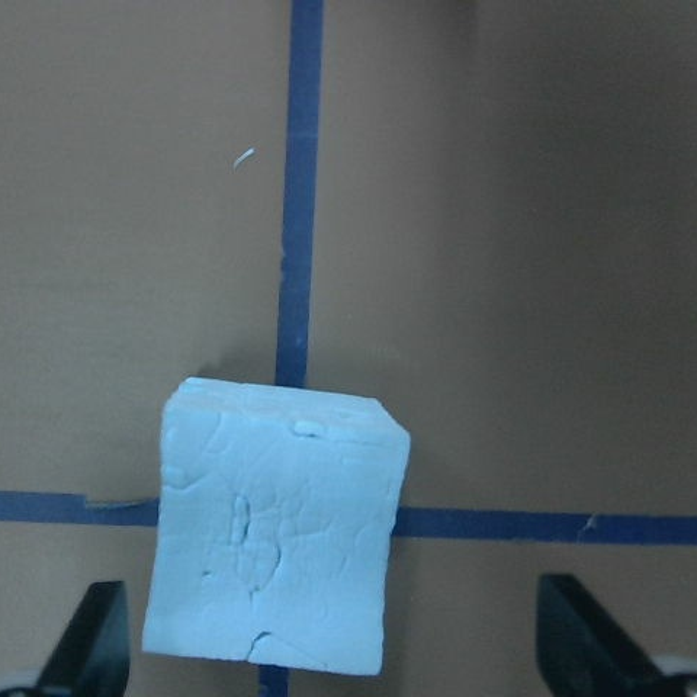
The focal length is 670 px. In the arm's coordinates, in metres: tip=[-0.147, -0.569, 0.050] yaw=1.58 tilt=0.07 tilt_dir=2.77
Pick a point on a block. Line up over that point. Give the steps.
Block: at (282, 478)
Where the gripper would land: (327, 592)
Offset right in the picture ≈ -0.010 m
Offset up in the picture ≈ 0.028 m
Picture right, in the arm's axes = (cos(yaw), sin(yaw)) = (cos(1.58), sin(1.58)) = (-0.009, 1.000)
Picture up, in the arm's axes = (-sin(yaw), cos(yaw)) = (-1.000, -0.009)
Move = offset right × picture right + offset up × picture up = -0.010 × (-0.009, 1.000) + 0.028 × (-1.000, -0.009) = (-0.028, -0.010) m
Goal = tip + move = (-0.147, -0.569) + (-0.028, -0.010) = (-0.175, -0.579) m
Length of the move = √((-0.028)² + (-0.010)²) = 0.030 m
Lined up already (within 0.02 m)? 0.030 ≥ 0.02, so no
